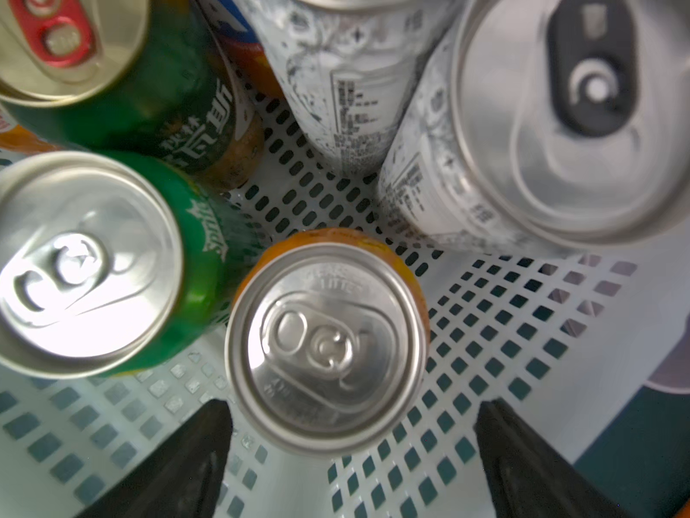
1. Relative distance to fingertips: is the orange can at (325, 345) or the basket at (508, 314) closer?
the orange can
